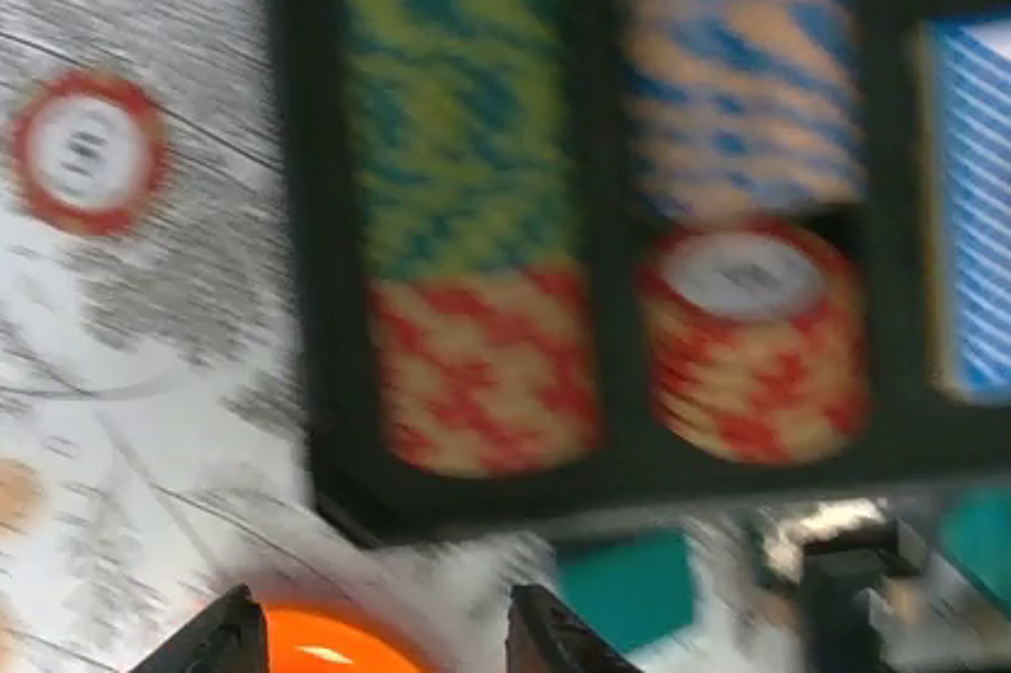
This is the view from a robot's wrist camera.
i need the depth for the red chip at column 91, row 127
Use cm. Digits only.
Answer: 25.5
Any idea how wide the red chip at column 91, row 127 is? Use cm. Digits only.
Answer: 3.8
